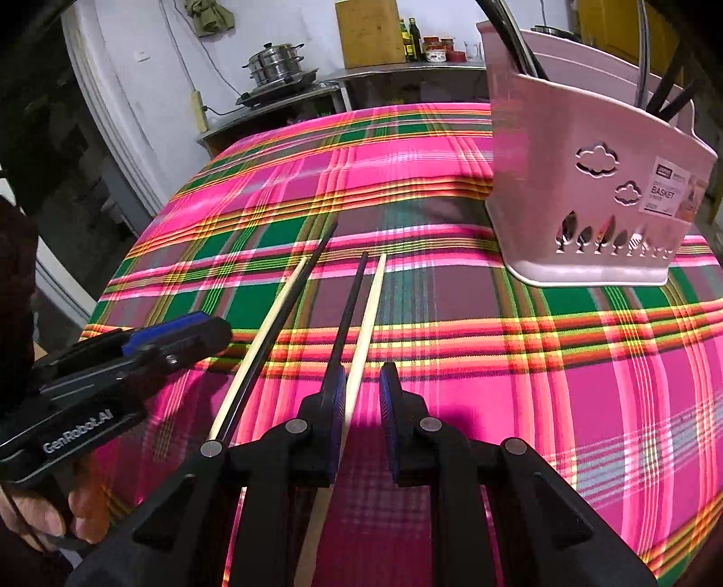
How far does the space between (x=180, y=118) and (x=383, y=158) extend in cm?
126.1

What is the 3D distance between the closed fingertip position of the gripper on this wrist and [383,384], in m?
0.027

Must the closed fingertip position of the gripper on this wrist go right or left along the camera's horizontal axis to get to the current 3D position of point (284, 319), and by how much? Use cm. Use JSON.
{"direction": "left", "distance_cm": 4.7}

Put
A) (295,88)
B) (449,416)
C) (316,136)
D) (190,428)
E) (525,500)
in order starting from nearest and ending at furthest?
1. (525,500)
2. (449,416)
3. (190,428)
4. (316,136)
5. (295,88)

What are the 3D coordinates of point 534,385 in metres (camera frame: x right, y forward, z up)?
(0.080, 0.105, -0.037)

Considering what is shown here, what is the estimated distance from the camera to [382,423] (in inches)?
4.48

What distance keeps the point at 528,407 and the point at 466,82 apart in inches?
61.05

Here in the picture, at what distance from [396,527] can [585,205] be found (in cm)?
16.6

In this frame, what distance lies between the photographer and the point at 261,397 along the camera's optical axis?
0.443ft

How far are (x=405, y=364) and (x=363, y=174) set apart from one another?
0.636ft

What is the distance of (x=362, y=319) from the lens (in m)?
0.150

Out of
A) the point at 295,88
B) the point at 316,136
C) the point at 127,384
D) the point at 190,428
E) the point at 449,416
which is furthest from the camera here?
the point at 295,88

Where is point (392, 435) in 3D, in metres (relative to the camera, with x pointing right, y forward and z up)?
(0.010, 0.078, -0.041)

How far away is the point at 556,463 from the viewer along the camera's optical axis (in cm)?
8.2

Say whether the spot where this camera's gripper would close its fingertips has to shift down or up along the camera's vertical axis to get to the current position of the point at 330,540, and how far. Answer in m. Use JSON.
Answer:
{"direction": "down", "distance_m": 0.064}

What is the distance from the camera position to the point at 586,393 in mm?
94

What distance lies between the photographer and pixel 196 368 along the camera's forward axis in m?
0.156

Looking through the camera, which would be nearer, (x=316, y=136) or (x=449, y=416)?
(x=449, y=416)

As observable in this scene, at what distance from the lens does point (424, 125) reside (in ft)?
1.010

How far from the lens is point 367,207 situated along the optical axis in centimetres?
21.3

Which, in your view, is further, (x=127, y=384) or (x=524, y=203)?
(x=524, y=203)

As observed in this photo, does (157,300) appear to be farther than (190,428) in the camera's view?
Yes

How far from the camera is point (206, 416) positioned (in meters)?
0.134

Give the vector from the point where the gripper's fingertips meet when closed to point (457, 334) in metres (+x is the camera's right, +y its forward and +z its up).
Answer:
(0.047, 0.002, 0.021)

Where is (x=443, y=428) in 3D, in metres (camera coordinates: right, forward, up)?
(0.025, 0.075, -0.038)

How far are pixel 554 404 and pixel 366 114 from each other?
49.5 centimetres

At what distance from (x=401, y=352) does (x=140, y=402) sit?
120 millimetres
